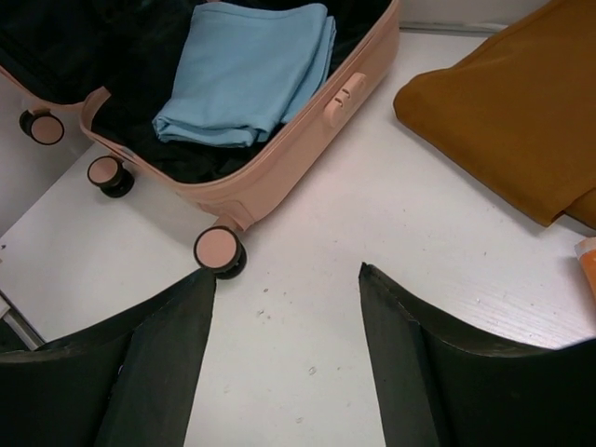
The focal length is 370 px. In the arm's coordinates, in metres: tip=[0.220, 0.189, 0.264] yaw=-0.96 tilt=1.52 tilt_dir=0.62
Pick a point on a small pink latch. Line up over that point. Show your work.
Small pink latch: at (350, 93)
Spot straight below the gripper: (376, 399)
Error right in the image ≈ 0.027 m, after correcting for the viewing angle (in raw pixels, the point is left of the landing spot)
Error up in the image ≈ 0.316 m
Image right, in the arm's axes = (cos(yaw), sin(yaw)) = (cos(-0.96), sin(-0.96)) = (0.574, -0.819)
Image up, in the arm's axes = (-sin(yaw), cos(yaw)) = (0.819, 0.574)
Move = error right · image right + error up · image up = 0.027 · (0.574, -0.819) + 0.316 · (0.819, 0.574) = (0.274, 0.159) m
Goal = tip + move = (0.220, 0.189) + (0.274, 0.159) = (0.494, 0.348) m
Distance to move = √(0.274² + 0.159²) = 0.317 m
Lined up before the move (within 0.02 m)? 0.317 ≥ 0.02, so no
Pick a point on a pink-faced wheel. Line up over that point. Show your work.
Pink-faced wheel: at (220, 251)
Spot straight below the gripper: (376, 399)
Error right in the image ≈ -0.147 m
Error up in the image ≈ 0.154 m
Image right, in the arm's axes = (cos(yaw), sin(yaw)) = (cos(-0.96), sin(-0.96)) = (0.574, -0.819)
Image up, in the arm's axes = (-sin(yaw), cos(yaw)) = (0.819, 0.574)
Move = error right · image right + error up · image up = -0.147 · (0.574, -0.819) + 0.154 · (0.819, 0.574) = (0.042, 0.209) m
Goal = tip + move = (0.220, 0.189) + (0.042, 0.209) = (0.262, 0.398) m
Distance to move = √(0.042² + 0.209²) = 0.213 m
Lined up before the move (within 0.02 m)? 0.213 ≥ 0.02, so no
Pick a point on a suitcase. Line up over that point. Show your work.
Suitcase: at (240, 197)
Spot straight below the gripper: (376, 399)
Error right in the image ≈ -0.108 m
Error up in the image ≈ 0.194 m
Image right, in the arm's axes = (cos(yaw), sin(yaw)) = (cos(-0.96), sin(-0.96)) = (0.574, -0.819)
Image up, in the arm's axes = (-sin(yaw), cos(yaw)) = (0.819, 0.574)
Move = error right · image right + error up · image up = -0.108 · (0.574, -0.819) + 0.194 · (0.819, 0.574) = (0.097, 0.200) m
Goal = tip + move = (0.220, 0.189) + (0.097, 0.200) = (0.317, 0.389) m
Distance to move = √(0.097² + 0.200²) = 0.222 m
Lined up before the move (within 0.02 m)? 0.222 ≥ 0.02, so no
